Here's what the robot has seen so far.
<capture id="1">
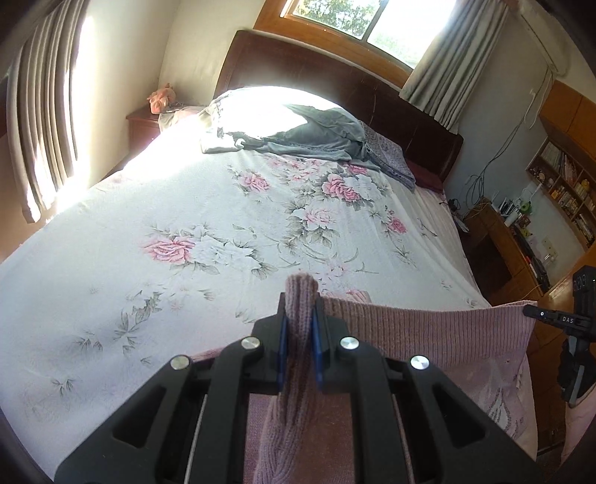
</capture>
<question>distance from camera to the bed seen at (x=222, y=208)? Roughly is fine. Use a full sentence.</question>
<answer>Relative to the camera, the bed seen at (x=222, y=208) sits at a depth of 541 mm.</answer>
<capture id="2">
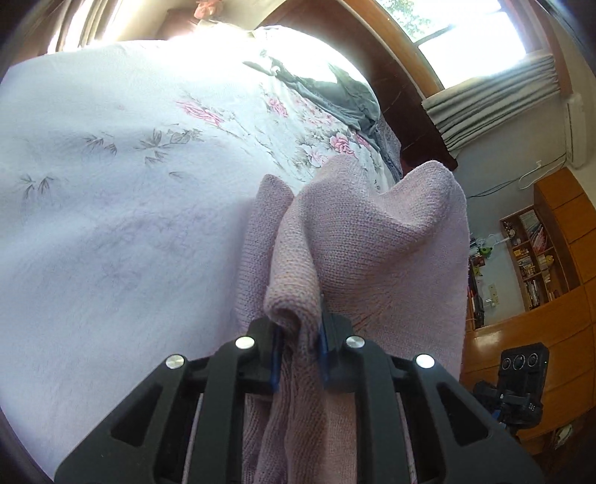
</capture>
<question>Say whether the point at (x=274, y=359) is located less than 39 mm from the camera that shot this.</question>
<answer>No</answer>
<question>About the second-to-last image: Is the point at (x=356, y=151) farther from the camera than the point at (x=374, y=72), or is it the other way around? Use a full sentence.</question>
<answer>Comparing the point at (x=356, y=151) with the point at (x=374, y=72), the object at greater depth is the point at (x=374, y=72).</answer>
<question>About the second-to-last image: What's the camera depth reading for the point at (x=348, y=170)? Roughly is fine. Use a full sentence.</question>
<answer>The range from the camera to the point at (x=348, y=170) is 916 mm.</answer>
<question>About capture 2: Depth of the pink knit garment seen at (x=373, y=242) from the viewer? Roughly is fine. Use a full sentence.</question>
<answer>The distance between the camera and the pink knit garment seen at (x=373, y=242) comes out to 126 mm.</answer>
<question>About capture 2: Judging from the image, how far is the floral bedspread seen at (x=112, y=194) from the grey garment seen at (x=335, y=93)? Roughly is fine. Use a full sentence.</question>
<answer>Between the floral bedspread seen at (x=112, y=194) and the grey garment seen at (x=335, y=93), the distance is 1044 mm.</answer>
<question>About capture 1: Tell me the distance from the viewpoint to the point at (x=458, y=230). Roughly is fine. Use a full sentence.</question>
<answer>The point at (x=458, y=230) has a depth from the camera of 1702 mm.</answer>
